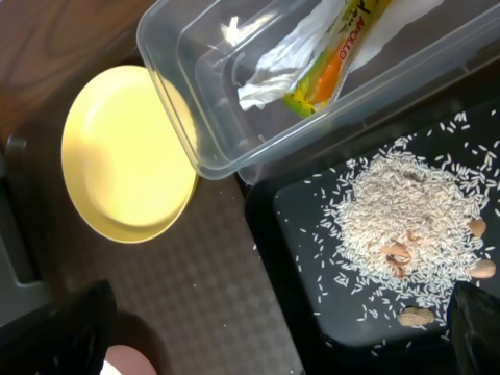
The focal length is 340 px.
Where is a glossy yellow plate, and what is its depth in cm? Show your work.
Pixel: (128, 172)
Edge pixels: (86, 85), (156, 234)
Apparent size = √((156 − 86)² + (234 − 85)²) = 165 px
Actual size ≈ 18.1 cm
Distance from the camera = focal length × actual size ÷ apparent size = 340 × 18.1 ÷ 165 = 37.3 cm
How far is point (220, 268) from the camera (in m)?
0.34
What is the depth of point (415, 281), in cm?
27.3
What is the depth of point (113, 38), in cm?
37.5
